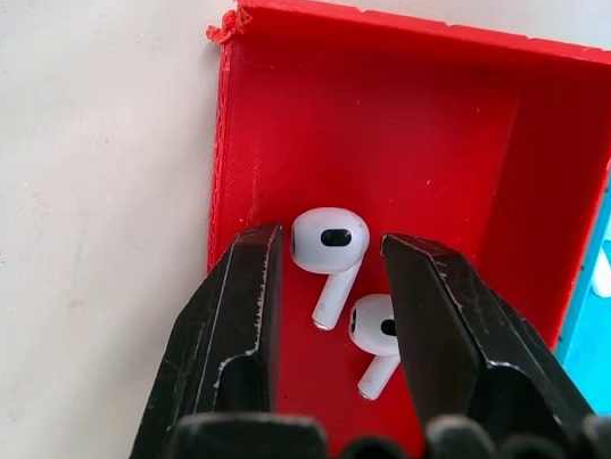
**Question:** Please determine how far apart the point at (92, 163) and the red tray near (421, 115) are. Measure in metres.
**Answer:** 0.077

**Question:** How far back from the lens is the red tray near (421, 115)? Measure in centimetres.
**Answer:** 10.8

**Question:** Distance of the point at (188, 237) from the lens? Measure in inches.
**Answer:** 4.2

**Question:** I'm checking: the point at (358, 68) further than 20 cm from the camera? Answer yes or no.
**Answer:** no

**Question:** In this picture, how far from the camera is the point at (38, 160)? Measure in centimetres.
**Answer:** 9.8

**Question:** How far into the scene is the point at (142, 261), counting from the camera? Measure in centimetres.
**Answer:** 10.7

